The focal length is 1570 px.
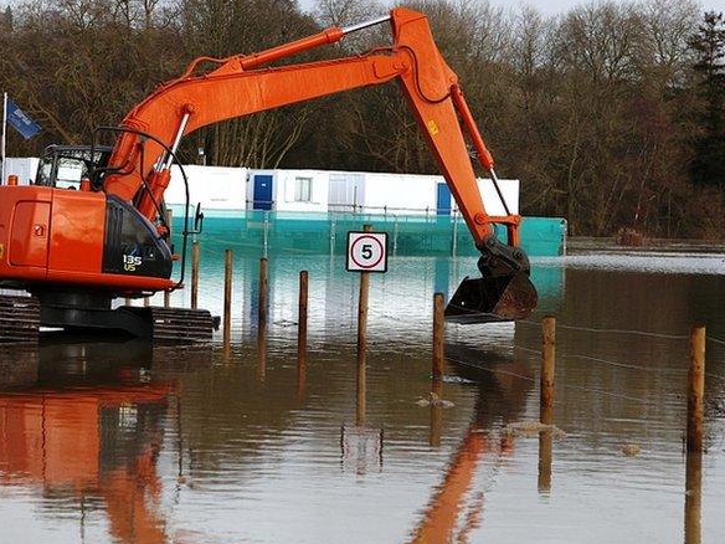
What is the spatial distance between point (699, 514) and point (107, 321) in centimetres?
1297

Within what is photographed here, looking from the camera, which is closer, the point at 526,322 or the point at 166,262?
the point at 166,262

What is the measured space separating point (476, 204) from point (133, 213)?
6.13 m

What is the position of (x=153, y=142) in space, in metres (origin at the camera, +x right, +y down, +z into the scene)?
(-3.00, -1.86, 22.47)

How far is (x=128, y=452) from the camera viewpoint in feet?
41.0

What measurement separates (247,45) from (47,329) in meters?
49.3

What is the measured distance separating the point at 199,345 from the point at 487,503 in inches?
449

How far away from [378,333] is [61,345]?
222 inches

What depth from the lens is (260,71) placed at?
23.8 m

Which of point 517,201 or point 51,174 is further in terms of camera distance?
point 517,201

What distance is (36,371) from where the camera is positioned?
18162 mm

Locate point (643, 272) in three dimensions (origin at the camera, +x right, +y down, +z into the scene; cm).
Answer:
(914, 2, 5096)

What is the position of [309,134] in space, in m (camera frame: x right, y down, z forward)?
(-2.67, -6.95, 79.29)

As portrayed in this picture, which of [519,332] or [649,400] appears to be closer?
[649,400]

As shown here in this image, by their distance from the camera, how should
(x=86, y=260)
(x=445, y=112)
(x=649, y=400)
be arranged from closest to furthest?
(x=649, y=400), (x=86, y=260), (x=445, y=112)

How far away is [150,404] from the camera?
611 inches

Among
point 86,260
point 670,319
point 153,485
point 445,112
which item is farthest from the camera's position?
point 670,319

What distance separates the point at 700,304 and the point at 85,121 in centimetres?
3717

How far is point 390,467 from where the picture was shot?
12.2 m

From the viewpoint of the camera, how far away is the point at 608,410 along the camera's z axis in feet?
52.6

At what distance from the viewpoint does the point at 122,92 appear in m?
65.5

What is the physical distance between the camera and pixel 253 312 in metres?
28.4

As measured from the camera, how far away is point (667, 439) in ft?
46.6
